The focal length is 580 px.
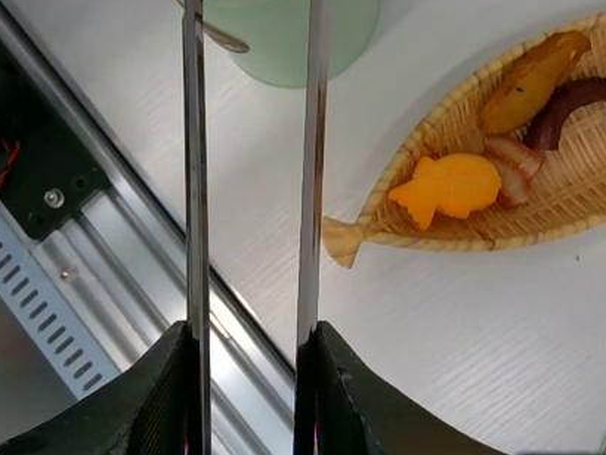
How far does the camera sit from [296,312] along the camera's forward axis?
377 millimetres

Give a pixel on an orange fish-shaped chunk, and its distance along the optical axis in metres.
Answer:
[451,189], 0.327 metres

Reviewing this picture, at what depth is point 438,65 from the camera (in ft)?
1.196

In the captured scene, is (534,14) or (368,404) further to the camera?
(534,14)

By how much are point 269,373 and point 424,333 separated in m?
0.104

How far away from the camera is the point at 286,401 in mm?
379

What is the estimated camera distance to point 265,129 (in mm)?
381

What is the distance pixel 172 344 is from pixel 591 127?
1.022 ft

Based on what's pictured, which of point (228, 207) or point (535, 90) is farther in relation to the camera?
point (228, 207)

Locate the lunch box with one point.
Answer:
[266,15]

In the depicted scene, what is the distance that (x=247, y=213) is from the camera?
0.383m

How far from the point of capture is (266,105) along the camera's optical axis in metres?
0.380

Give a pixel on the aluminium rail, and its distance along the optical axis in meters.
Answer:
[74,288], 0.396 meters

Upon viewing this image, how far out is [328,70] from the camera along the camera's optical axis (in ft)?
1.176

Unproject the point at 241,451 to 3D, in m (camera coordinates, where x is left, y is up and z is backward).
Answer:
(0.042, -0.151, -0.383)

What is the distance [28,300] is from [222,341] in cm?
14.5

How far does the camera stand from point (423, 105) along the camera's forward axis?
36.6 centimetres

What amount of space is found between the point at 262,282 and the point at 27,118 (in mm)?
199

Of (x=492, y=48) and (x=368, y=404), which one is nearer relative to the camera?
(x=368, y=404)

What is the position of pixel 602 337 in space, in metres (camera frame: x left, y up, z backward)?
(-0.178, -0.066, -0.353)
